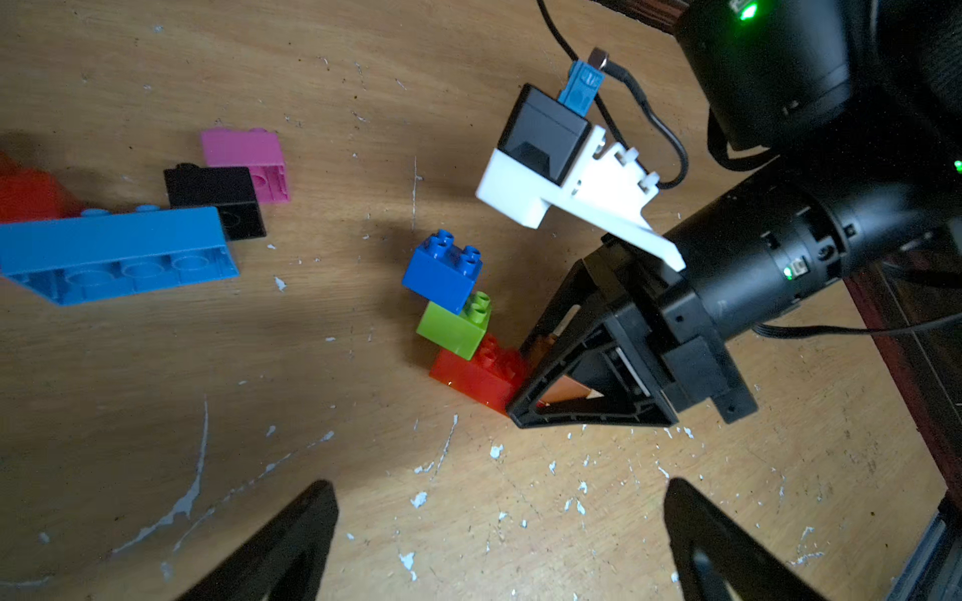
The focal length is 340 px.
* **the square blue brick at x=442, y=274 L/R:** Left
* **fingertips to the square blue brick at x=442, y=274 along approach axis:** 8.1 cm
